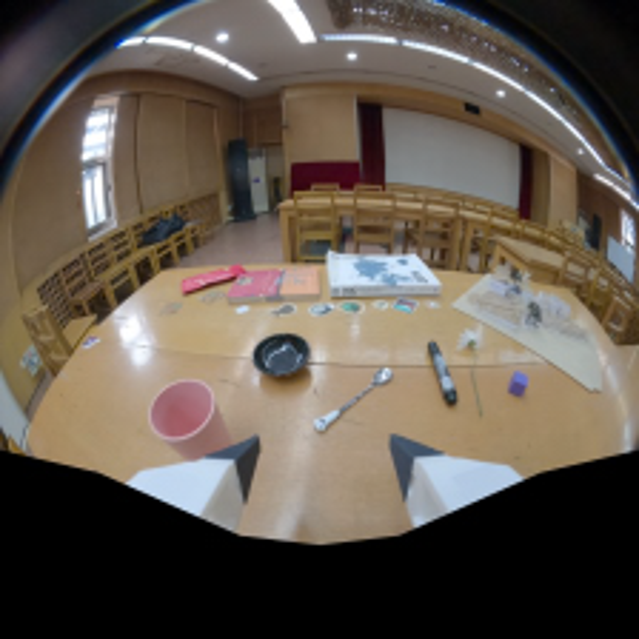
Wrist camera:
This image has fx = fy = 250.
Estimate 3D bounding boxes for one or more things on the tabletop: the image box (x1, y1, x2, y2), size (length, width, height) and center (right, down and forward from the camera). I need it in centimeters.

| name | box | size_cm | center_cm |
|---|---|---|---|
| black marker | [428, 342, 456, 405] | [12.6, 2.2, 2.1] | [19.5, 8.6, 36.4] |
| black bowl | [254, 334, 311, 377] | [8.6, 8.1, 3.0] | [-6.3, 6.4, 40.2] |

